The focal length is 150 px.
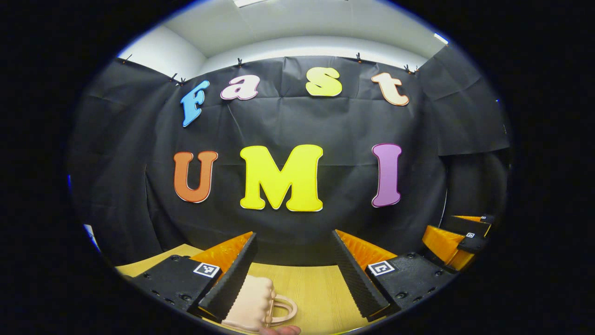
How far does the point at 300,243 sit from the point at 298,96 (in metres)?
0.69

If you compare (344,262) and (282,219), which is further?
(282,219)

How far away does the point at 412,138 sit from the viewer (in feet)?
1.63

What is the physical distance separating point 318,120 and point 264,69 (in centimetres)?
46.7

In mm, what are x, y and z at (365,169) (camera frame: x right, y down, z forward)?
(260, 0, 515)

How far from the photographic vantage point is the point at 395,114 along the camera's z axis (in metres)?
0.51

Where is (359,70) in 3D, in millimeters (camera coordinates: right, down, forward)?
(335, -599, 566)

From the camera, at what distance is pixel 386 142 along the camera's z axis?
51.6 centimetres

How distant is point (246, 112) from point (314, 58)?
0.52 metres

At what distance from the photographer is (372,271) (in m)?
0.06

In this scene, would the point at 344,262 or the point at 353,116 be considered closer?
the point at 344,262

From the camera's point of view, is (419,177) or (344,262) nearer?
(344,262)

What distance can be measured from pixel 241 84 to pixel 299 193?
0.66 m

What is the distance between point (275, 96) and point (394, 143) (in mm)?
566

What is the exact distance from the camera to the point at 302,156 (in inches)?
21.22

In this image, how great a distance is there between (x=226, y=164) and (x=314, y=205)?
39.7cm

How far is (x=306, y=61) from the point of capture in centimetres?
59.4

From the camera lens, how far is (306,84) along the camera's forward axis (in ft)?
1.89

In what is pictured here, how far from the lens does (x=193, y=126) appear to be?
59.2 cm

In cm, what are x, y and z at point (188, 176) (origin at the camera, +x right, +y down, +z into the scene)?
(-52.1, 3.9, 56.7)

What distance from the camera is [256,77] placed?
0.60 m
